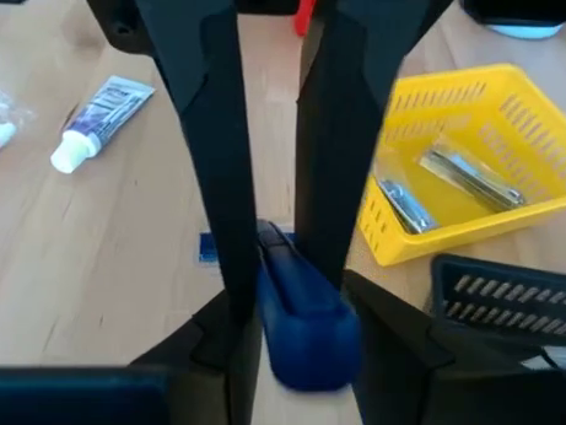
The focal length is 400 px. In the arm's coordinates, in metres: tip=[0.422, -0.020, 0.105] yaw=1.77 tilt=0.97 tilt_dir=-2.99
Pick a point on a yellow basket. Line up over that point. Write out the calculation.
Yellow basket: pixel (513, 160)
Going straight down, the gripper lands at: (304, 287)
Error right in the image ~ 0.177 m
Error up in the image ~ 0.155 m
Image right, in the arm's axes = (cos(yaw), sin(yaw)) = (cos(1.77), sin(1.77)) = (-0.198, 0.980)
Image up, in the arm's axes = (-sin(yaw), cos(yaw)) = (-0.980, -0.198)
Move = error right * image right + error up * image up = 0.177 * (-0.198, 0.980) + 0.155 * (-0.980, -0.198) = (-0.187, 0.143) m
Goal = tip + move = (0.422, -0.020) + (-0.187, 0.143) = (0.235, 0.123) m
Length of the move = sqrt((-0.187)**2 + 0.143**2) = 0.235 m
Lined up already (within 0.02 m)? 0.235 >= 0.02, so no
